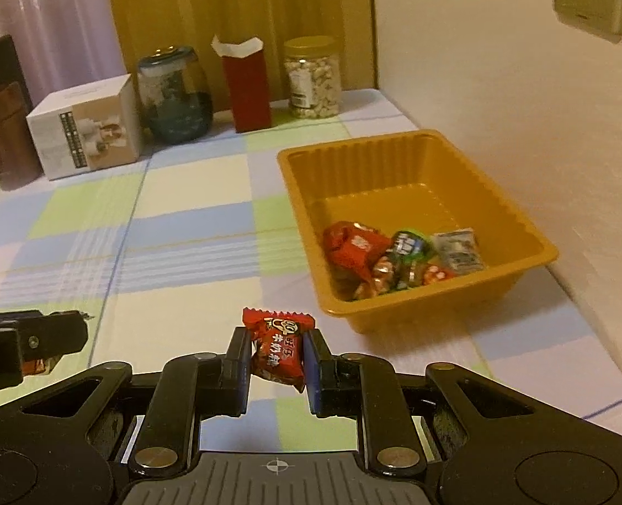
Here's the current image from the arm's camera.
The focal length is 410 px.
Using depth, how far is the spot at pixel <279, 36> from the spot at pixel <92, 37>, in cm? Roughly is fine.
My estimate is 108 centimetres.
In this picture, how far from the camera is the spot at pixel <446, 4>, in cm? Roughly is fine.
Looks like 47 centimetres.
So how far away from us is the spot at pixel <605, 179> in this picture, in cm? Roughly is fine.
It's roughly 29 centimetres from the lens.
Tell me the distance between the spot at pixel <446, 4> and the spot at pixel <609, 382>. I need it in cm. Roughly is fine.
Close to 49 centimetres.
